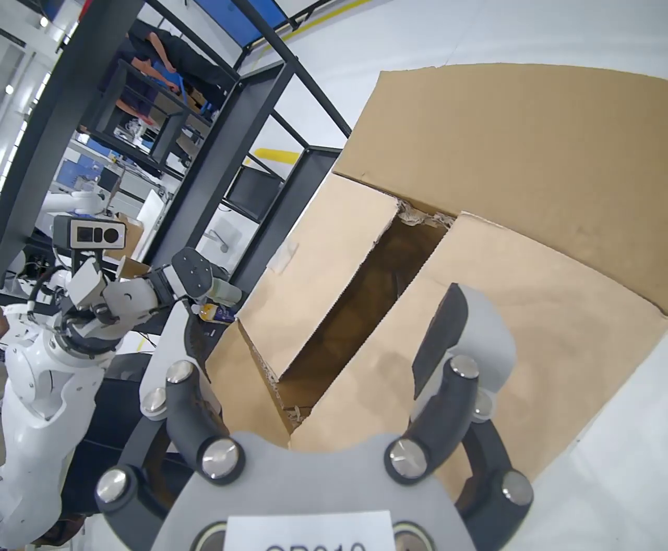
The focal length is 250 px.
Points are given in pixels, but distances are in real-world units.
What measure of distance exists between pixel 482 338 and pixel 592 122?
17.3 centimetres

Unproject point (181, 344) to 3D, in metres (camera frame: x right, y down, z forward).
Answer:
(-0.052, 0.027, 0.089)

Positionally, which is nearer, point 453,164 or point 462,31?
point 453,164

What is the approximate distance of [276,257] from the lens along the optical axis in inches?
13.06

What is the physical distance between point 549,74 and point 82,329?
0.441 m

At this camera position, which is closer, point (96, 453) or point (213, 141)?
point (96, 453)

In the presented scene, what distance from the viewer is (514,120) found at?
171 millimetres

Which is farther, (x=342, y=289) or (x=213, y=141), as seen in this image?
(x=213, y=141)

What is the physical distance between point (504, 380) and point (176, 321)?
118mm

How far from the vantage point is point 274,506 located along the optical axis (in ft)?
0.165

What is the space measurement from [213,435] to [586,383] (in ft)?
0.521

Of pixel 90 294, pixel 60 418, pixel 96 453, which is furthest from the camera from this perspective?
pixel 96 453

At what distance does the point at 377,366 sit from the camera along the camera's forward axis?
0.598 feet

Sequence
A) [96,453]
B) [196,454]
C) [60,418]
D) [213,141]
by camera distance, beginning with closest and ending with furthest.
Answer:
1. [196,454]
2. [60,418]
3. [96,453]
4. [213,141]

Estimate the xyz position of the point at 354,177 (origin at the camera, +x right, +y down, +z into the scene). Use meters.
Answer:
(0.030, -0.102, 0.278)

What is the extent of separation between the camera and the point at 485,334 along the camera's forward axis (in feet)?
0.247

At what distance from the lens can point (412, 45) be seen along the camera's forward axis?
1.535 metres

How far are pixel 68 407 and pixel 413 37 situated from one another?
230.9cm

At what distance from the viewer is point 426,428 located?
61 mm

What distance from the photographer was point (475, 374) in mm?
70

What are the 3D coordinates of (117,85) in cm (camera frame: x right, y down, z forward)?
(-100.7, -89.3, 113.1)

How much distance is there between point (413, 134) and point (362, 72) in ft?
6.489

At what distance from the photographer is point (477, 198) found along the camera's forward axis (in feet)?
0.592
